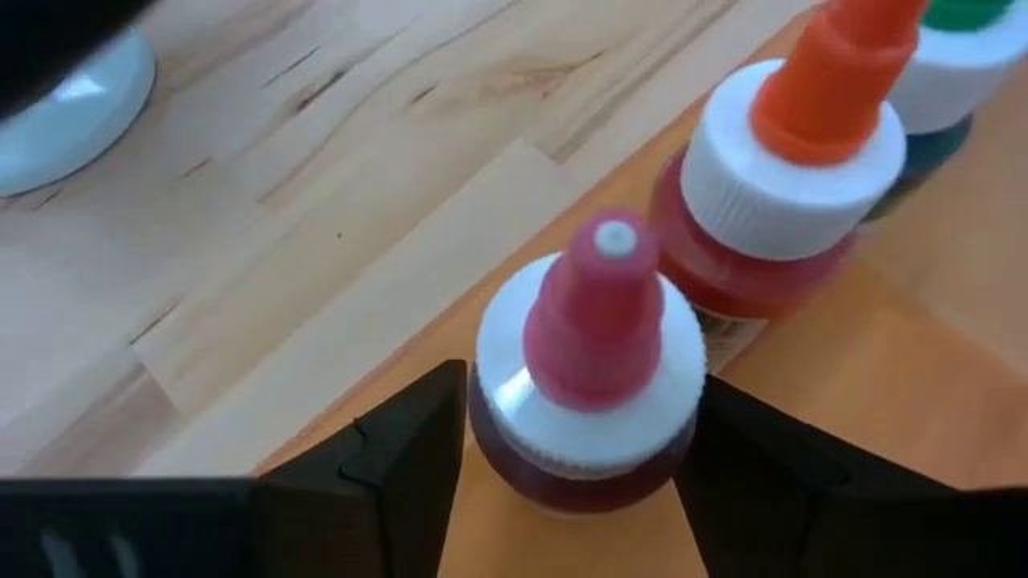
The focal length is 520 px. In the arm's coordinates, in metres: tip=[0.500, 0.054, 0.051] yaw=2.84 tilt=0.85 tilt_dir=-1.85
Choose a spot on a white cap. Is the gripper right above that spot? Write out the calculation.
White cap: pixel (522, 410)
Going straight down, the gripper lands at: (566, 385)
Error right in the picture ≈ -0.009 m
Error up in the picture ≈ -0.014 m
Picture right, in the arm's axes = (cos(yaw), sin(yaw)) = (cos(2.84), sin(2.84)) = (-0.955, 0.297)
Picture up, in the arm's axes = (-sin(yaw), cos(yaw)) = (-0.297, -0.955)
Move = error right × picture right + error up × picture up = -0.009 × (-0.955, 0.297) + (-0.014) × (-0.297, -0.955) = (0.013, 0.011) m
Target = tip + move = (0.500, 0.054) + (0.013, 0.011) = (0.513, 0.065) m
Distance to move = √(0.013² + 0.011²) = 0.017 m
Lined up (within 0.02 m)? 0.017 < 0.02, so yes
